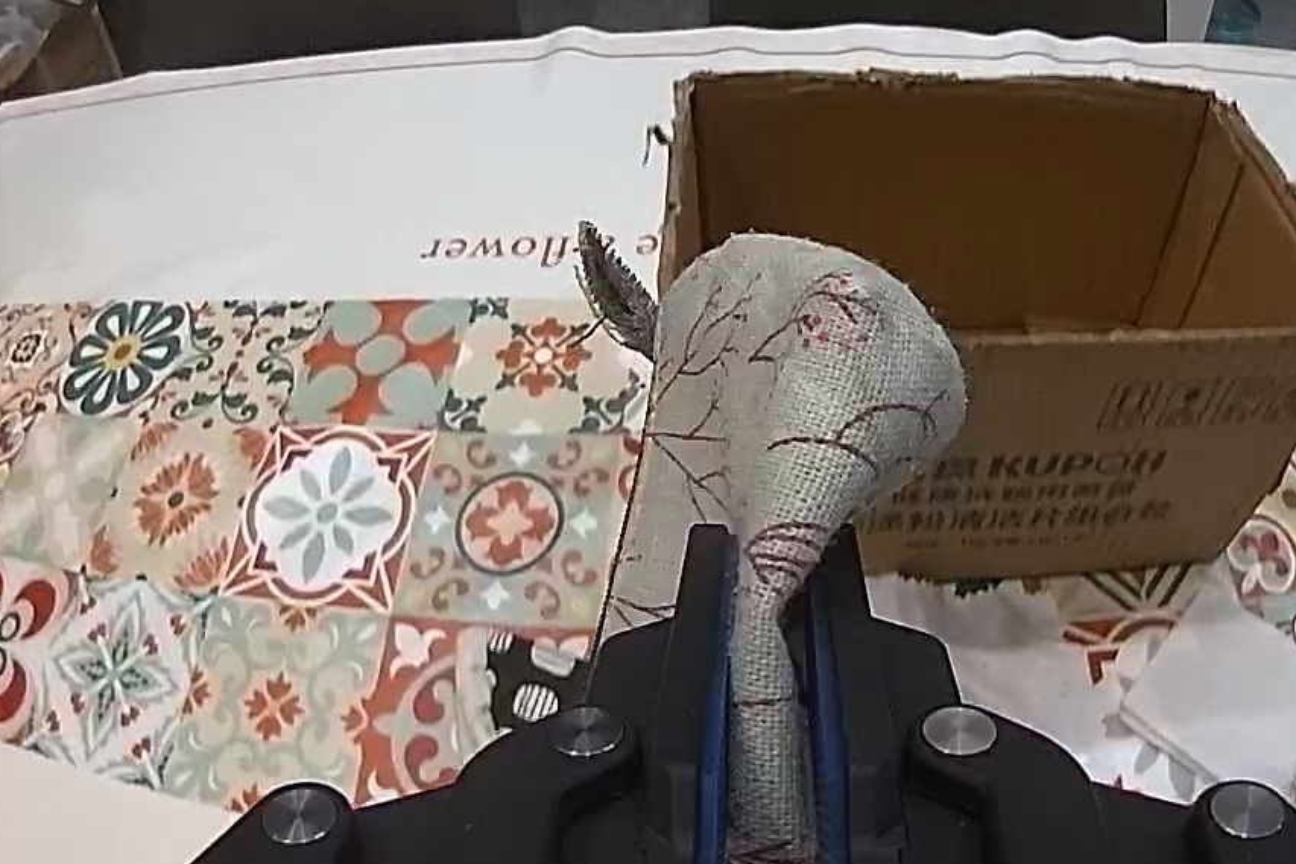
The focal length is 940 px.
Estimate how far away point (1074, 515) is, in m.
0.337
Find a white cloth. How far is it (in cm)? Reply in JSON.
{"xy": [1228, 703], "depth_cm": 32.7}
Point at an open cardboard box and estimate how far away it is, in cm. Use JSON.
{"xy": [1084, 436], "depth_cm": 29.9}
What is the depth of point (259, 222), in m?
0.559
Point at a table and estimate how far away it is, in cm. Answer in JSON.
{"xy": [96, 164], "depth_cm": 62.3}
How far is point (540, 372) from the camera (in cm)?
46.6
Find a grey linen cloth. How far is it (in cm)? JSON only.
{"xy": [804, 391], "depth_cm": 11.3}
